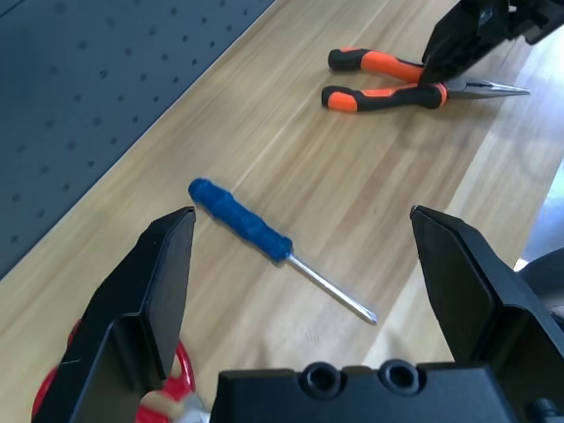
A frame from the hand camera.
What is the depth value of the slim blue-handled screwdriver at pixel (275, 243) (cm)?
About 25 centimetres from the camera.

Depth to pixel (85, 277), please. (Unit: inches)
About 11 inches from the camera.

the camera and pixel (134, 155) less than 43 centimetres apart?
yes

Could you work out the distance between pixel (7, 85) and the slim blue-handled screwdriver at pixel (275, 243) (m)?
~0.17 metres

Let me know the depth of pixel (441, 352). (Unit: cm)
Approximately 23 centimetres.

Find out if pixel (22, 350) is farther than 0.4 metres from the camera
no

